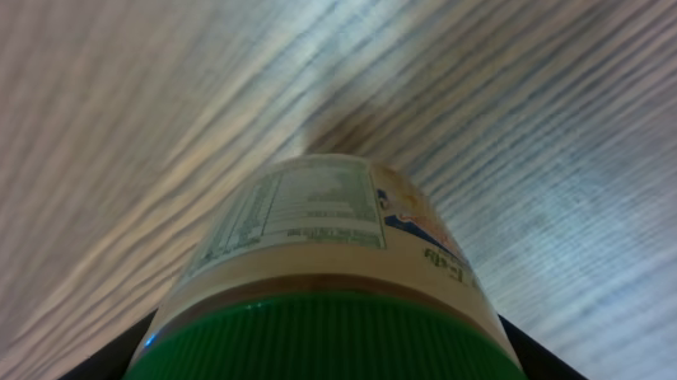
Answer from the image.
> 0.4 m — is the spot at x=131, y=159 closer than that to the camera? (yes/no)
Yes.
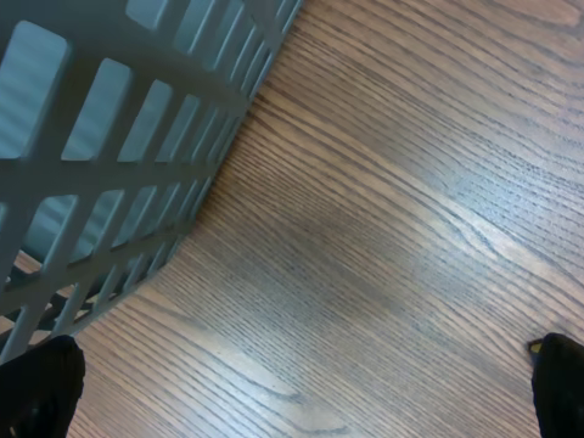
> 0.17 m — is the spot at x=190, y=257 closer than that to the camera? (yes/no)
No.
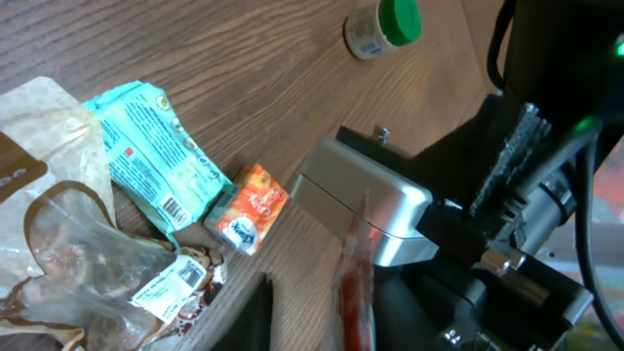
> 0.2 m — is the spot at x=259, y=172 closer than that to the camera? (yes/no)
No.
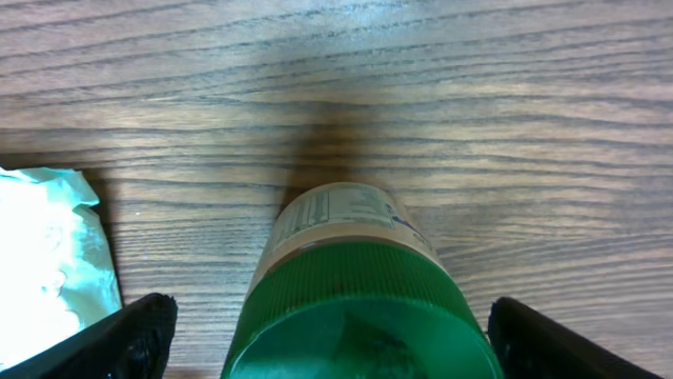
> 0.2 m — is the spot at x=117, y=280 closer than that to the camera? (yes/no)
Yes.
